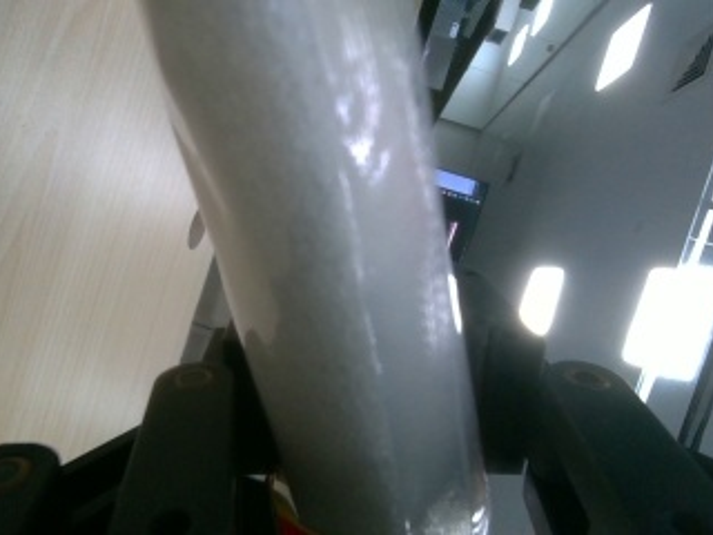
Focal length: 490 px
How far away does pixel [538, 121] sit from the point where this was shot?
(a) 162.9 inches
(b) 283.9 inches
a

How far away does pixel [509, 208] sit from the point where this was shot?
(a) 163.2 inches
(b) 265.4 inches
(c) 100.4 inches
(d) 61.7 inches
a

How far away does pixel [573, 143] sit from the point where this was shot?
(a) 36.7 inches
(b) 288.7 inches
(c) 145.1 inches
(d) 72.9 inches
c

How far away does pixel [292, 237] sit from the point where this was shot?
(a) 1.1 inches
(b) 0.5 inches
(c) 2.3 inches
c

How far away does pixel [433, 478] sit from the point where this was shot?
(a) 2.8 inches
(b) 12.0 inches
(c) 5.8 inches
a

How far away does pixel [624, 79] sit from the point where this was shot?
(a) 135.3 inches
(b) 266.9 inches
a

